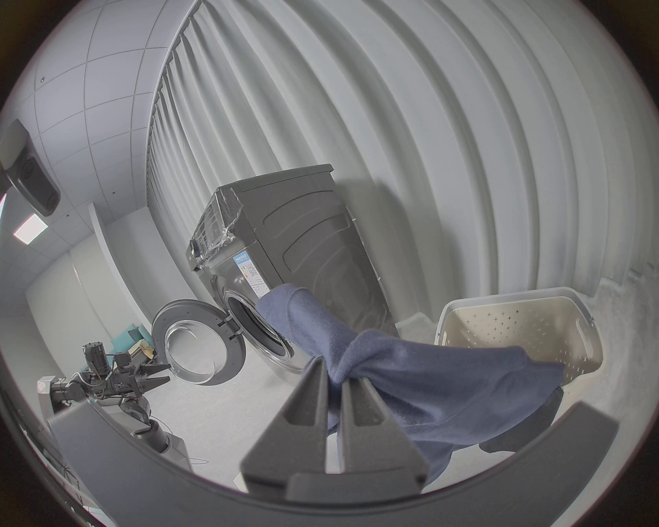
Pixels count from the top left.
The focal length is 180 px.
is the point at (337, 133) more distant from the lens than the point at (408, 283)
Answer in JSON. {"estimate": false}
What's the depth of the point at (290, 182) in this frame? I need it in cm. Answer in JSON. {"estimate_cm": 41.6}
50 centimetres: is the point at (227, 313) farther than that from the camera? Answer in JSON. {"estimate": true}
Estimate depth: the point at (398, 245). I need it in cm. Answer in JSON. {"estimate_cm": 78.3}
Range to the point at (413, 106)? I need it in cm. Answer in JSON. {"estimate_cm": 45.2}
Can you tell how far the point at (190, 280) is from the camera? I need it in cm. Answer in JSON. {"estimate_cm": 302.8}
what's the real distance the point at (408, 283) to the point at (190, 280)
I need it in cm. Answer in JSON. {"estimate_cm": 388.9}
